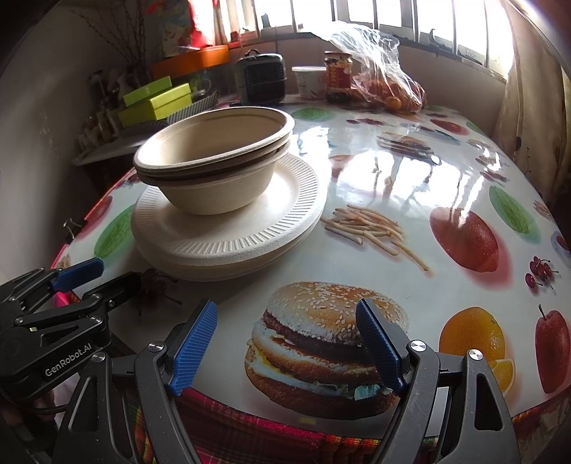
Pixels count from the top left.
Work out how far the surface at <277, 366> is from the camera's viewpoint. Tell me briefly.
Looks like 11 cm.
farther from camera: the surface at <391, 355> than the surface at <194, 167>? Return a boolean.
false
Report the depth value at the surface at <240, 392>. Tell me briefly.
Its depth is about 10 cm.
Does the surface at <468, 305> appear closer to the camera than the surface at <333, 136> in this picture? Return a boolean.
true
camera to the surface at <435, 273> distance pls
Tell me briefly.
The surface at <435, 273> sits about 13 cm away.
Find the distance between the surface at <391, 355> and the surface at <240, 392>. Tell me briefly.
Estimated: 8 cm.
